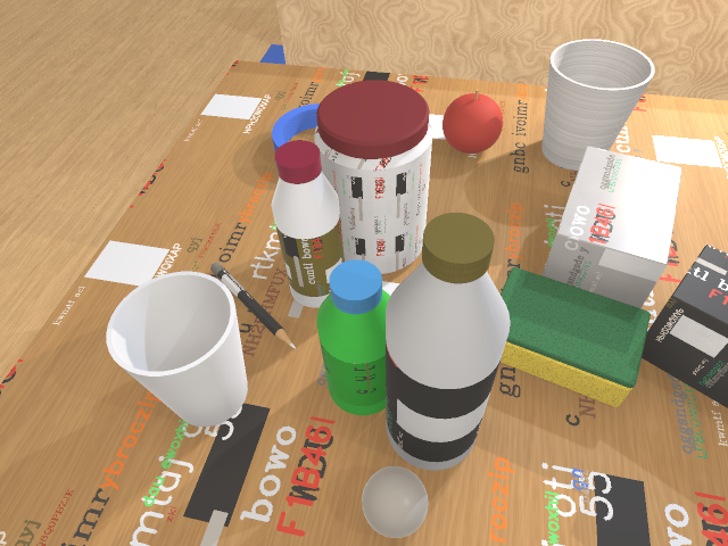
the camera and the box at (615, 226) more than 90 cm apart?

nope

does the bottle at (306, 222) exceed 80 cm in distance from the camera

nope

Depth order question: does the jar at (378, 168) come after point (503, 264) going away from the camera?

nope

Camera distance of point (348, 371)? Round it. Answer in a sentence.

The depth of point (348, 371) is 33 cm.

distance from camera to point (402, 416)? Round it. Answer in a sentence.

In camera coordinates, point (402, 416) has a depth of 31 cm.

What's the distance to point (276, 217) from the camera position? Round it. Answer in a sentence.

In camera coordinates, point (276, 217) has a depth of 37 cm.

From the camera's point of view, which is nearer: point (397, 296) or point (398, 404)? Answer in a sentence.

Depth-wise, of point (397, 296) and point (398, 404), the nearer is point (397, 296).

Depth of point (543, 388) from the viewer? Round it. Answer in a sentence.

Measured from the camera, point (543, 388) is 39 cm away.

